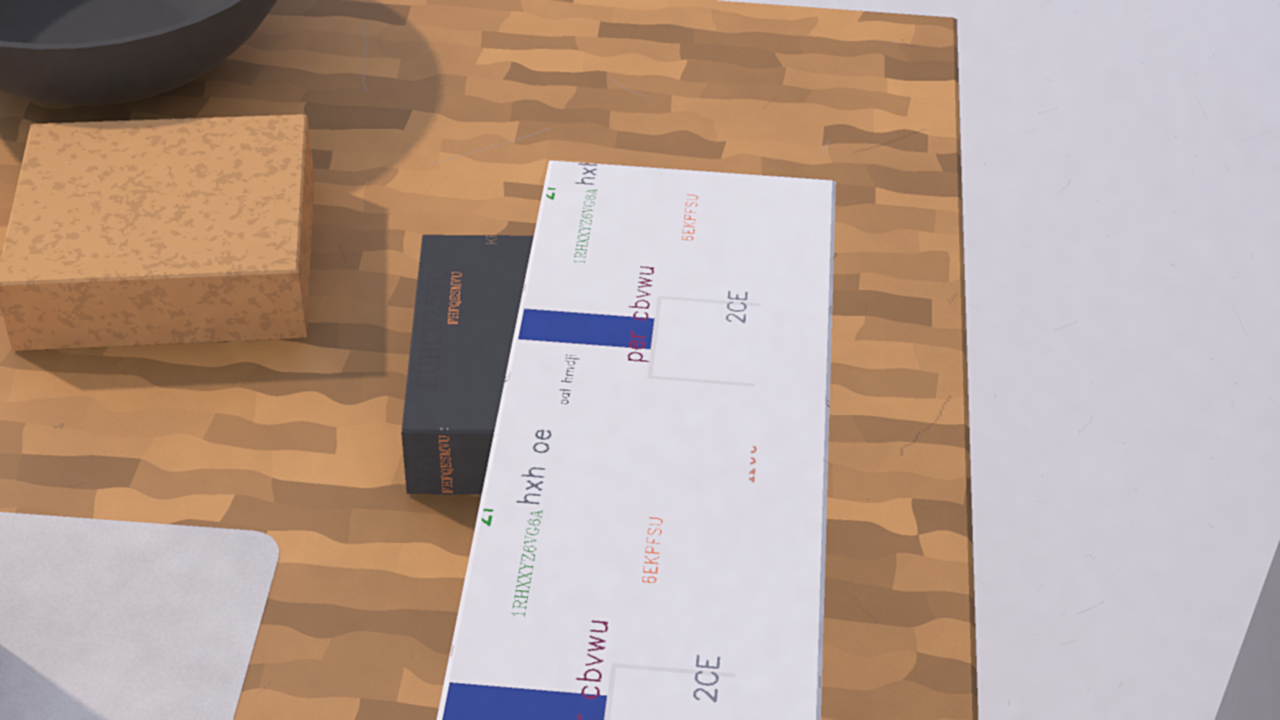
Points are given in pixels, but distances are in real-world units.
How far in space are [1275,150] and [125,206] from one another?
1.656 meters

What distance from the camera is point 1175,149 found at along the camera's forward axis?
2061 mm

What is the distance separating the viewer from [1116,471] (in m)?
1.721

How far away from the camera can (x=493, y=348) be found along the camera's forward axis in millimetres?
596

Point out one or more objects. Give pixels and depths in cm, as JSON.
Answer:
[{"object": "box", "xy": [160, 233], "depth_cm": 63.0}]

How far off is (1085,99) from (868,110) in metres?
1.454

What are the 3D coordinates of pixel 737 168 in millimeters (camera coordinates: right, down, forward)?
(35, -68, 708)

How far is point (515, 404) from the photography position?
343mm

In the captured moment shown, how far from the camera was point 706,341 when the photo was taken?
35.6 cm

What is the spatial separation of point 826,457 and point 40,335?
36.6cm

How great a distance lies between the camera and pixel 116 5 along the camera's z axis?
2.520 ft

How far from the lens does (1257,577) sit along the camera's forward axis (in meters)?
1.635

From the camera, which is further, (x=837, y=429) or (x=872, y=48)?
(x=872, y=48)

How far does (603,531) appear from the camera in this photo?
0.322m

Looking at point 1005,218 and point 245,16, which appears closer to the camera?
point 245,16

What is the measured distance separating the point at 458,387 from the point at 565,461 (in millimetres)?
254

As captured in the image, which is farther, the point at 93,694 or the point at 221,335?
the point at 221,335

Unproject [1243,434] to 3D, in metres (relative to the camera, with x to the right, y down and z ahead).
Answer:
(0.535, 0.066, 1.757)
